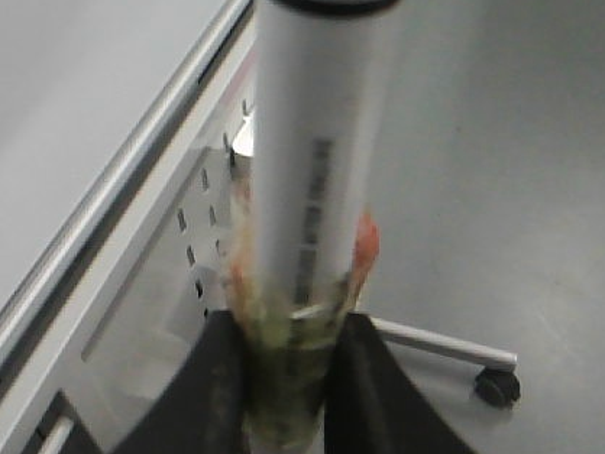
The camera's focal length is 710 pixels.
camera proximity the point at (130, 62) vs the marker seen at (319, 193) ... the marker seen at (319, 193)
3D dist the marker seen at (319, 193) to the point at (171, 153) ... 36.0 centimetres
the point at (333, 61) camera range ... 6.9 centimetres
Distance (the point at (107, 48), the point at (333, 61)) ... 28.8 centimetres
